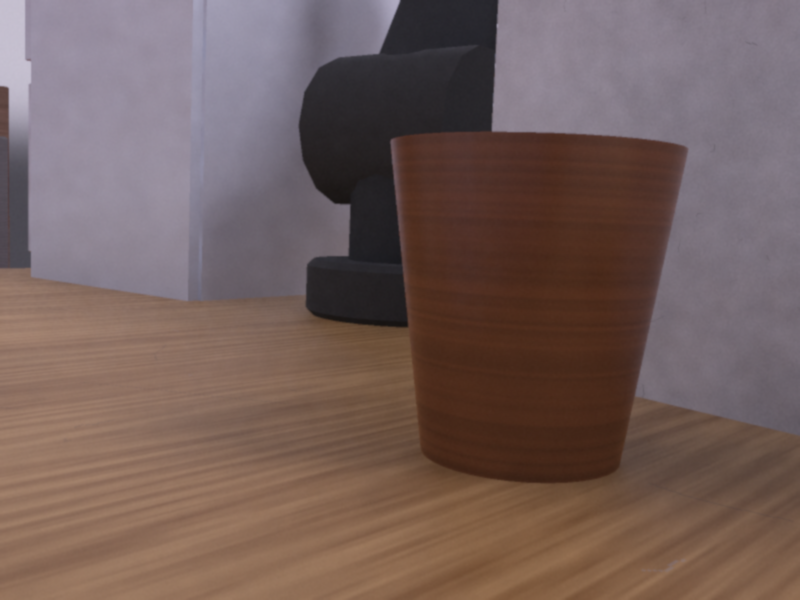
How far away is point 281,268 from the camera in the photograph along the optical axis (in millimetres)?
649

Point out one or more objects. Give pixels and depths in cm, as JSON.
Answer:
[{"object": "cup", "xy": [531, 293], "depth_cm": 20.0}]

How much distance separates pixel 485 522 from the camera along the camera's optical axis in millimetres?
182

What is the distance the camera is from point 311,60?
652 millimetres

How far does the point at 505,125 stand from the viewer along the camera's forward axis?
37.8 cm

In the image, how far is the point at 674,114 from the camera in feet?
1.007

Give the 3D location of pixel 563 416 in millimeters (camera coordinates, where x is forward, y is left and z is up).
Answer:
(207, -39, -28)

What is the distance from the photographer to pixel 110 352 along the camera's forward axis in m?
0.372

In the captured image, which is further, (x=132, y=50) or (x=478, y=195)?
(x=132, y=50)

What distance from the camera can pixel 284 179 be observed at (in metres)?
0.643

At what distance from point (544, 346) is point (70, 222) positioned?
1.863 feet

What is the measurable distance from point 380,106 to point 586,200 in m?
0.322

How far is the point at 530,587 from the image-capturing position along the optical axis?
151 mm

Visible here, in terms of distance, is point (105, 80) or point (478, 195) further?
point (105, 80)

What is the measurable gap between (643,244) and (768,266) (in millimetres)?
96

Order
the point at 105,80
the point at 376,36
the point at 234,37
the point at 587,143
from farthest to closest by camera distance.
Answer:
the point at 376,36 > the point at 105,80 > the point at 234,37 > the point at 587,143

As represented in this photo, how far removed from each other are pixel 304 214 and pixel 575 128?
34.8 centimetres

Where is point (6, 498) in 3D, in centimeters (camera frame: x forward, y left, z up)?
(18.5, 8.4, -4.3)
